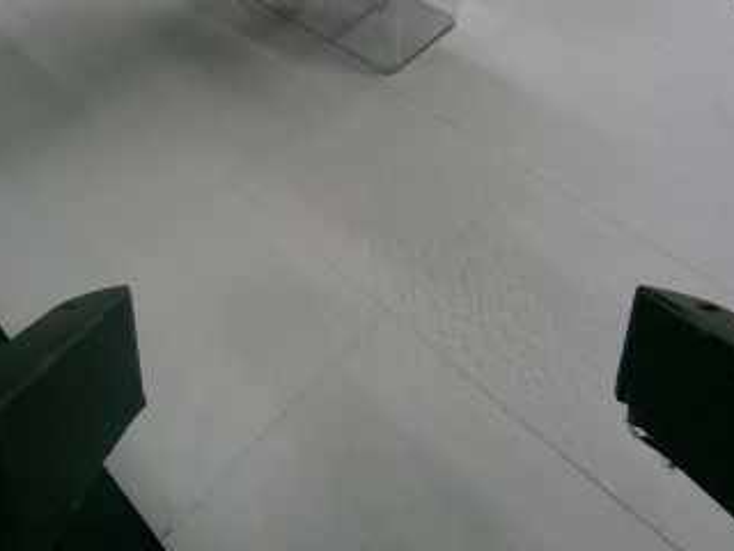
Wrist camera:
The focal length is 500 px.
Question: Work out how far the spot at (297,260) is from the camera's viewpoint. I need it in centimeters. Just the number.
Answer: 20.2

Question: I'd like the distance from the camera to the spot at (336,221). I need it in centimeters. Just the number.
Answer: 21.0

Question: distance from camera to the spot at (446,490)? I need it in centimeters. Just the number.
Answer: 16.2

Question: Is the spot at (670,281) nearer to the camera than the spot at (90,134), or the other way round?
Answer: spot at (670,281)

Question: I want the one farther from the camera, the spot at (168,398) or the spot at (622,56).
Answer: spot at (622,56)

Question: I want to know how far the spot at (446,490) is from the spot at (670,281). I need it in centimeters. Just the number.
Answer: 11.7

